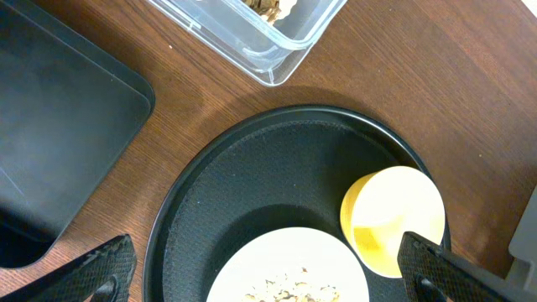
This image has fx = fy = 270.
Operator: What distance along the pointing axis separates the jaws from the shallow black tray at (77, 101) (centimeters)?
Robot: Around 18.4 cm
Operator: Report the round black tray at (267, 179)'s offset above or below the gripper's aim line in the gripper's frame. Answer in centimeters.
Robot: Down: 9.1 cm
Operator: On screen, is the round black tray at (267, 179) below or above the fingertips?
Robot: Above
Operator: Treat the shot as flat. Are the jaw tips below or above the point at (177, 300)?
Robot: Above
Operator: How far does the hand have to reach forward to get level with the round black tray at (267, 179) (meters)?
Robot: Around 0.191 m
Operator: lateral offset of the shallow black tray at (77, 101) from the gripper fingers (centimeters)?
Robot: Left: 18.4 cm
